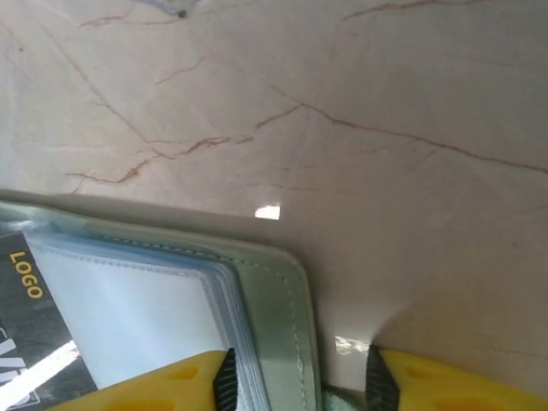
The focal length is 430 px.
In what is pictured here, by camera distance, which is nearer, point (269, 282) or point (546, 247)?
point (546, 247)

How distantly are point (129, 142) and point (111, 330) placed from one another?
0.054 meters

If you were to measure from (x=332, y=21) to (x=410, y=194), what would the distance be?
2.9 cm

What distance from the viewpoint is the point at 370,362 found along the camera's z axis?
0.090 m

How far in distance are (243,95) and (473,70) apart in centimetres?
3.7

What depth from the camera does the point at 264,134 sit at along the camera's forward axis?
3.00 inches

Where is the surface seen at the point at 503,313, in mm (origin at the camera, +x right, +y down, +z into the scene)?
(40, 19, 71)

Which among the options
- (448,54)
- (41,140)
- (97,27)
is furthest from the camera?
(41,140)

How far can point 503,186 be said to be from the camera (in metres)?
0.061

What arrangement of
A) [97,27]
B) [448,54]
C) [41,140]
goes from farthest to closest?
[41,140], [97,27], [448,54]

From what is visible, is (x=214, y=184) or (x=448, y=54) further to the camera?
(x=214, y=184)

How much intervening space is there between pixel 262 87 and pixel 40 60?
2.12 inches

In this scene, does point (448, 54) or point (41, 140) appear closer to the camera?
point (448, 54)

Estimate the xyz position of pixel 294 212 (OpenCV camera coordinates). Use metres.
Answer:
(0.004, 0.001, 0.081)

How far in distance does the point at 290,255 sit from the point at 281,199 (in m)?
0.012

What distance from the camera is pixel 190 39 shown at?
0.243 feet

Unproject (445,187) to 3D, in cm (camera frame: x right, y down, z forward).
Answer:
(2.7, -0.3, 6.5)

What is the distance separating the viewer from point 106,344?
12.1 cm

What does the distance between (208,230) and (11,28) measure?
0.060 meters

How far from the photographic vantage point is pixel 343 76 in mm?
65

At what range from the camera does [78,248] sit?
107mm

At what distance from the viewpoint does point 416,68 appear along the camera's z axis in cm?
5.9

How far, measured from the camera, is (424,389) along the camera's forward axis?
6.9 centimetres
